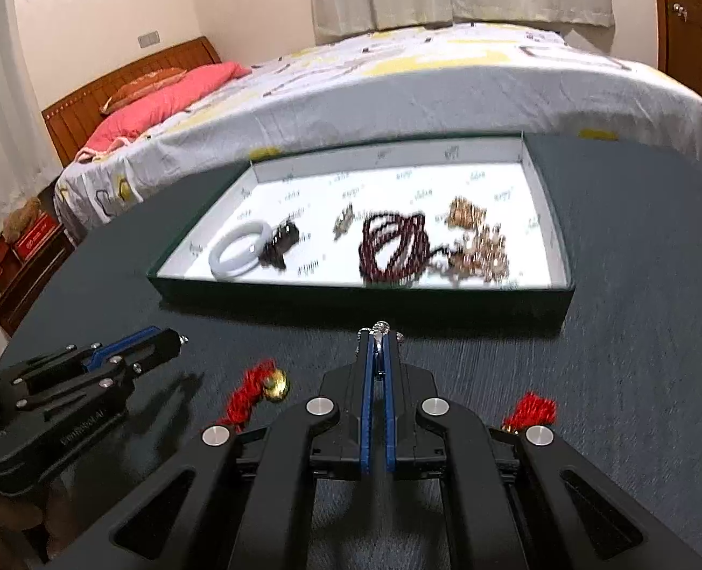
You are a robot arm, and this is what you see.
Question: What distance separates the point at x=414, y=3 from the camera?
Answer: 123.5 cm

Question: How far away does the point at x=644, y=378 sit from the point where this was shot?
Answer: 12.4 cm

Question: How far does the point at x=644, y=378 sit from the point at x=591, y=95?
Answer: 43.1 cm

Question: In this picture, how far from the camera is the point at x=395, y=67?
Answer: 47.6 cm

Question: Would the point at x=262, y=115 be farther from the viewpoint than the point at x=331, y=483?
Answer: Yes

